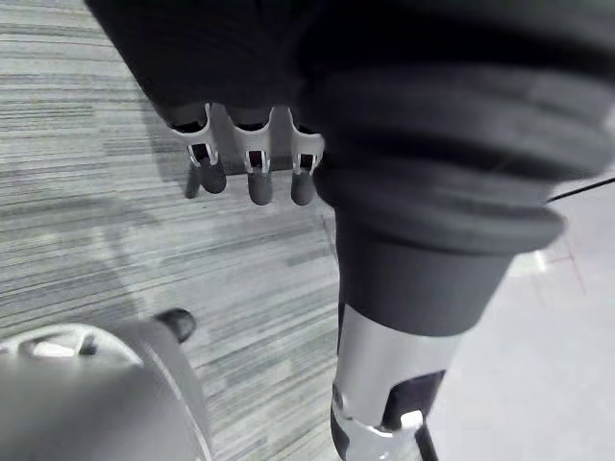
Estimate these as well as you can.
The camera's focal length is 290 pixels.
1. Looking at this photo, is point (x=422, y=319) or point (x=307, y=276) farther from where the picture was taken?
point (x=307, y=276)
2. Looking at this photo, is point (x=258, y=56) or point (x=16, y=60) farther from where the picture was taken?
point (x=16, y=60)
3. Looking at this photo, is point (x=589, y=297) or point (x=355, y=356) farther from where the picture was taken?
point (x=589, y=297)
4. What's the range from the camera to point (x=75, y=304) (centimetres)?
roughly 51.1 centimetres
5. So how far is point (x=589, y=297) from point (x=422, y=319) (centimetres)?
roughly 63.8 centimetres
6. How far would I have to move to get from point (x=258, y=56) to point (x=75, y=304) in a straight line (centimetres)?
roughly 62.8 centimetres
